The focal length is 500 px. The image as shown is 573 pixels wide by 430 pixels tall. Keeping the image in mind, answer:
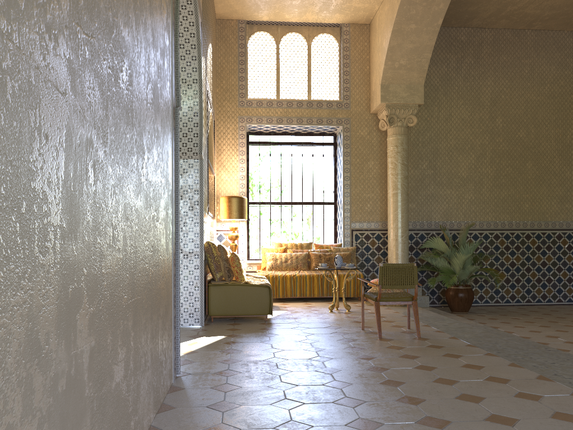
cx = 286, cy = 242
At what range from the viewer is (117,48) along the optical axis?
311cm

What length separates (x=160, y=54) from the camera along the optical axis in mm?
4754

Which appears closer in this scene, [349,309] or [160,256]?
[160,256]

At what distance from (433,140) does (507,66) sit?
10.5 ft

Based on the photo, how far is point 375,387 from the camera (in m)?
5.24

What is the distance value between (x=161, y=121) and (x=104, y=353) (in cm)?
270

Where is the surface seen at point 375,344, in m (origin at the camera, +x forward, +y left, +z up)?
(7.52, -1.35, -1.54)

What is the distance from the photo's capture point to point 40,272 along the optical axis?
192cm

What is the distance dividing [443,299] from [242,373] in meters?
10.3

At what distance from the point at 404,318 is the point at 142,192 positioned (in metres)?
7.43

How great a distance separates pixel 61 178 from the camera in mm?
2151

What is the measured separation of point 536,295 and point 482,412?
1202 cm

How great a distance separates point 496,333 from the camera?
9.39 meters

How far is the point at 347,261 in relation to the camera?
45.0 ft

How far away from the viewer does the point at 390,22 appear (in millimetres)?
12540

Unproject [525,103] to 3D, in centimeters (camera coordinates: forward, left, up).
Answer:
(1498, -722, 421)

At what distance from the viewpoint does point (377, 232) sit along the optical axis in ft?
47.8

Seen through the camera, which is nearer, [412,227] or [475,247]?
[475,247]

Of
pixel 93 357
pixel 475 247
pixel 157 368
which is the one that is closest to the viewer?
pixel 93 357

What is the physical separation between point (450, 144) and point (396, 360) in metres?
10.1

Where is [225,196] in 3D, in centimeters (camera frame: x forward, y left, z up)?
(1316, 163, 122)

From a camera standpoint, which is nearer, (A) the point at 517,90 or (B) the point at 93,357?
(B) the point at 93,357

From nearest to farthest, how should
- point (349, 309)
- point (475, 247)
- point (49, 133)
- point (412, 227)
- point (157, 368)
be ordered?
point (49, 133) < point (157, 368) < point (349, 309) < point (475, 247) < point (412, 227)
